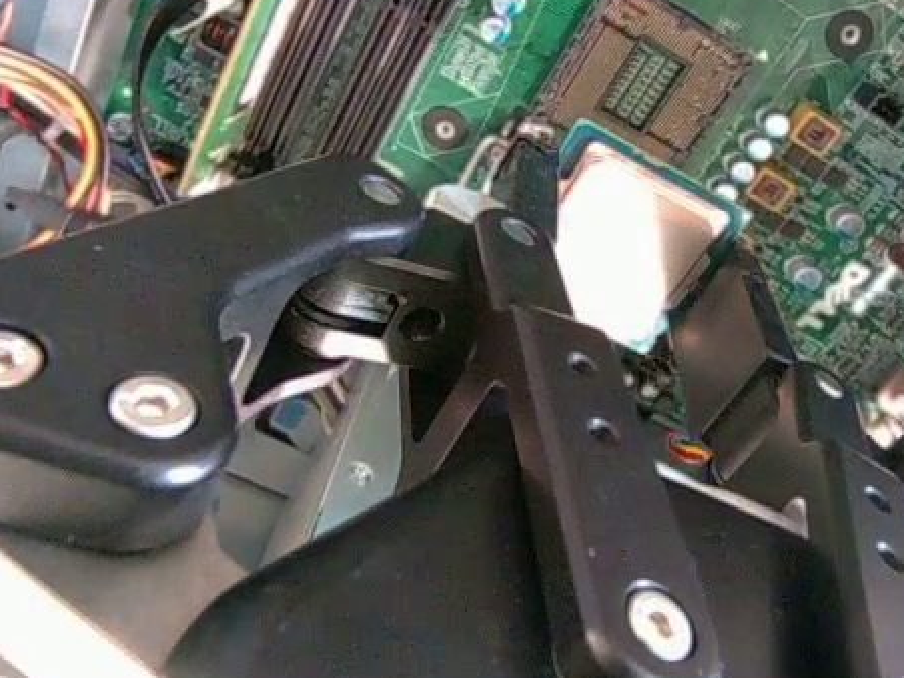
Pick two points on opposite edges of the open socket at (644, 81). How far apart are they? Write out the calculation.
Physical size ≈ 4.1 cm
Endpoints: (575, 38), (710, 122)
Size in pixels = √((710 − 575)² + (122 − 38)²) = 159 px
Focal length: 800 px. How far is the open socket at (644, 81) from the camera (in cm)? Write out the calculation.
Distance = focal length × physical size / size in pixels = 800 × 4.1 / 159 = 20.6 cm
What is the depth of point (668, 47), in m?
0.20
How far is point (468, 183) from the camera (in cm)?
21.6
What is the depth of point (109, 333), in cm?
6.7
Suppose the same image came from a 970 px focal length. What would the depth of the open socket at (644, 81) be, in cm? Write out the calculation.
Distance = focal length × physical size / size in pixels = 970 × 4.1 / 159 = 25.0 cm
